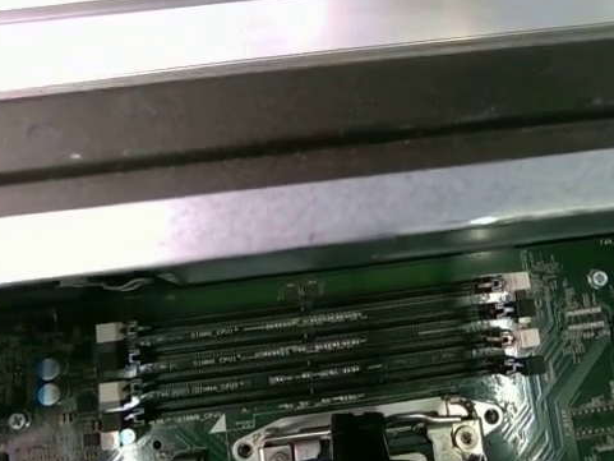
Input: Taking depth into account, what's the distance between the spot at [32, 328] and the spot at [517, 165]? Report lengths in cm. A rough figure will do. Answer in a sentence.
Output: Between the spot at [32, 328] and the spot at [517, 165], the distance is 20 cm.
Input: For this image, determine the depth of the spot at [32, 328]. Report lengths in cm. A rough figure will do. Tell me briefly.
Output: The spot at [32, 328] sits 20 cm from the camera.
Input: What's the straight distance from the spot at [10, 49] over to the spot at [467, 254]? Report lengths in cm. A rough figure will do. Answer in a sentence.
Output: The spot at [10, 49] and the spot at [467, 254] sit about 22 cm from each other.
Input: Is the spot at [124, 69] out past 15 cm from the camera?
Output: yep
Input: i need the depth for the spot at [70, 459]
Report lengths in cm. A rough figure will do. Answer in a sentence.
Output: From the lens, the spot at [70, 459] is about 19 cm away.
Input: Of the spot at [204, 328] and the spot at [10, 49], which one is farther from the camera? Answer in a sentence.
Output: When the spot at [10, 49] and the spot at [204, 328] are compared by camera distance, the farther is the spot at [10, 49].
